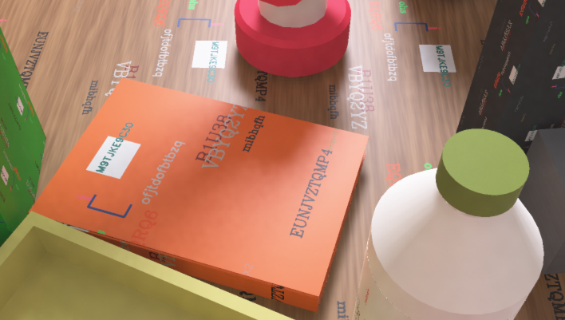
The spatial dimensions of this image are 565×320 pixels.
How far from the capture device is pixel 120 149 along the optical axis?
0.414 meters

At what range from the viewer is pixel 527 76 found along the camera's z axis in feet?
1.110

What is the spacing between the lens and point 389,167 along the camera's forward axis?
0.427 m

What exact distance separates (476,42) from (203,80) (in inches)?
8.52

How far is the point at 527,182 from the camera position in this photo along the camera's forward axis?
1.273 ft

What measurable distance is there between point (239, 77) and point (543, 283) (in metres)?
0.251

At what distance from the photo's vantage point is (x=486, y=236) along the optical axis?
0.762 ft

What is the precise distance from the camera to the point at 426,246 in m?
0.240

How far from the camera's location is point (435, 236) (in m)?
0.238

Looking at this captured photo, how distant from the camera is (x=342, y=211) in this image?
38.4 cm

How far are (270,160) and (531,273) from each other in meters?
0.196

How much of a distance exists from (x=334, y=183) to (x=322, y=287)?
0.214 ft

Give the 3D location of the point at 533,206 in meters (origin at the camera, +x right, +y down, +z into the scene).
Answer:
(0.149, 0.027, 0.383)

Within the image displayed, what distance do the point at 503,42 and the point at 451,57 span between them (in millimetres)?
153

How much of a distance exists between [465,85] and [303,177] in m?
0.159

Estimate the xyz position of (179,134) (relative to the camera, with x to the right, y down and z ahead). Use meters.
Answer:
(-0.067, -0.017, 0.422)

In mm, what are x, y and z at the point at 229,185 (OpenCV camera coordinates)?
(-32, 16, 396)

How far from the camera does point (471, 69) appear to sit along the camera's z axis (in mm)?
489
